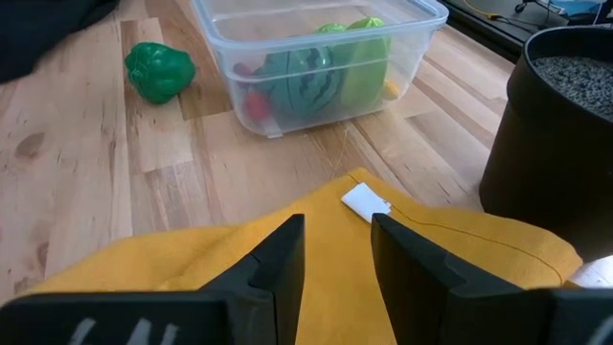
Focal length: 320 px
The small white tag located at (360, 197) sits 8 inches from the camera.
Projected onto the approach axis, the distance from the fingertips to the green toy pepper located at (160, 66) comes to 7 inches.
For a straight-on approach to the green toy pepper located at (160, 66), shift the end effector 5 inches left and 2 inches up.
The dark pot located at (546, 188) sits 6 inches from the camera.
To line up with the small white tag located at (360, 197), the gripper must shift right.
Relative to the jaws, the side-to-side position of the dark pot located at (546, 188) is 4 inches right.
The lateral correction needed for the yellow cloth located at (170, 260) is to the left.
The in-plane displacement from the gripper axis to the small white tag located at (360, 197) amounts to 1 inch right and 1 inch down.
